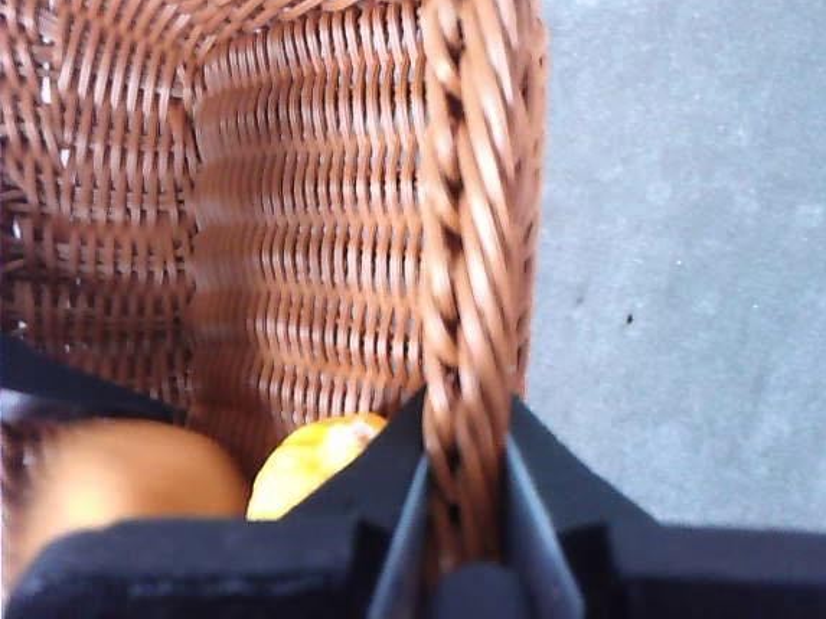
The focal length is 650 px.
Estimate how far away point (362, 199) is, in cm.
19.7
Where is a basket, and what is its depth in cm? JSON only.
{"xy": [270, 132], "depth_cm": 22.4}
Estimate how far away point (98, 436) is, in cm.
20.3
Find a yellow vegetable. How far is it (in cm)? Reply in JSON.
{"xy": [319, 449], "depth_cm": 17.3}
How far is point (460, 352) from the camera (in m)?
0.102
